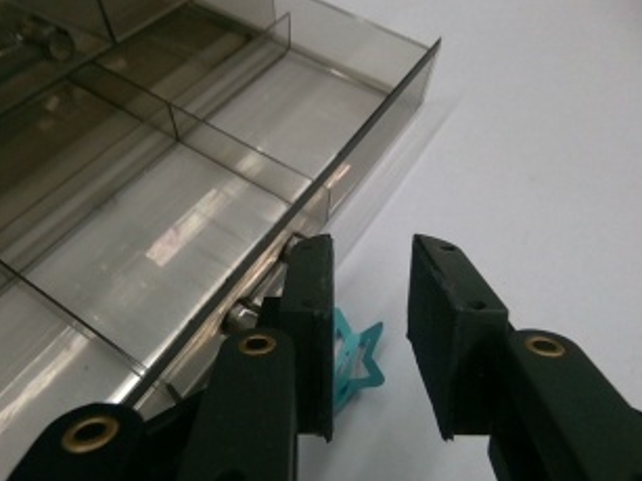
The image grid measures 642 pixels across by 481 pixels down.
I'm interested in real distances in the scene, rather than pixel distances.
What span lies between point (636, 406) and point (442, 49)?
170 mm

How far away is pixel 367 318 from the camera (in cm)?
13.8

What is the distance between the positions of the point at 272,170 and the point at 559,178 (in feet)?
0.362

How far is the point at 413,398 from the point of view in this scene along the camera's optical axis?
0.411 ft

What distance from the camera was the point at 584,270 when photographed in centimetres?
15.0

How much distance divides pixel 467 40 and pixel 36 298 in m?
0.214

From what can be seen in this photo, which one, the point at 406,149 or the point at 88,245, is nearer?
the point at 88,245

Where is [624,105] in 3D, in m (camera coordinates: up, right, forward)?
(0.061, 0.137, 0.200)

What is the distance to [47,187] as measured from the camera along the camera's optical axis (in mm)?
160

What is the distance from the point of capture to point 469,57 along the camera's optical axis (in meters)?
0.215

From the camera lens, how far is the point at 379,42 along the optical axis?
7.13 inches

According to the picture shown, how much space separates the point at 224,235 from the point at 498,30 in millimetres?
179

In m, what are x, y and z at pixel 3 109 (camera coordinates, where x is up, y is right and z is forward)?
(0.035, -0.084, 0.122)

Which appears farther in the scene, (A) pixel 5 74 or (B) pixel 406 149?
(B) pixel 406 149

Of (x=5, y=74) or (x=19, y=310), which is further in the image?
(x=19, y=310)

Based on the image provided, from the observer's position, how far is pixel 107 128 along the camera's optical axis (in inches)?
6.93

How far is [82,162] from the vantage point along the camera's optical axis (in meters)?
0.167
